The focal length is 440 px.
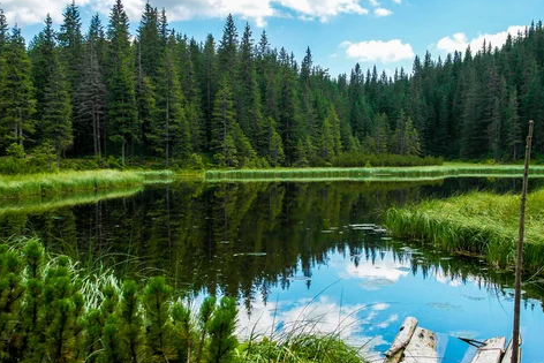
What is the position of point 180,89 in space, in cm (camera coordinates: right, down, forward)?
(-1175, -1185, 5863)

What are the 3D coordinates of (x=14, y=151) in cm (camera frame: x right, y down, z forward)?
(-2138, -245, 3844)

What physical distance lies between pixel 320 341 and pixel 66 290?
275 cm

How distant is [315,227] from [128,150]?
159 ft

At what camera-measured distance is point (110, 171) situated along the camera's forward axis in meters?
33.8

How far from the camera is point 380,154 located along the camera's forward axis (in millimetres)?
66301

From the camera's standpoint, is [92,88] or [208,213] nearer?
[208,213]

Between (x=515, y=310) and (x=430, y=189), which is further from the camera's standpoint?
(x=430, y=189)

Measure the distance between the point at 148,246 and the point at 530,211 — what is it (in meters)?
10.2

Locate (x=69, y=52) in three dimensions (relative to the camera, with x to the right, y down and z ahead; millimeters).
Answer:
(-27899, -17798, 64063)

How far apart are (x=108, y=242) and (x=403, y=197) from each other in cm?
1590

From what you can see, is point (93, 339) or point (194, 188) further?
point (194, 188)

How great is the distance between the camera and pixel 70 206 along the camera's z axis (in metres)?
19.3

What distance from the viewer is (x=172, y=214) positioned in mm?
17379

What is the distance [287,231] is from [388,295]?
6753mm

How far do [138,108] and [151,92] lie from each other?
262 centimetres

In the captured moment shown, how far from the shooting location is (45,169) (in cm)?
3122

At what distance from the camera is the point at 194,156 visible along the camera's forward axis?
53.6 meters

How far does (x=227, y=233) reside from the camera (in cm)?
1351

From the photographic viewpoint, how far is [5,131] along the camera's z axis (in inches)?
1759

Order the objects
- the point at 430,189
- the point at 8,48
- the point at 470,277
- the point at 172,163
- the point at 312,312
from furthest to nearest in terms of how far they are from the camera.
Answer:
the point at 172,163, the point at 8,48, the point at 430,189, the point at 470,277, the point at 312,312

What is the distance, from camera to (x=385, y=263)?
32.4 feet

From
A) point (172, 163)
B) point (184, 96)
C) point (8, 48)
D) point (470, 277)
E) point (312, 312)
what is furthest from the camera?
point (184, 96)
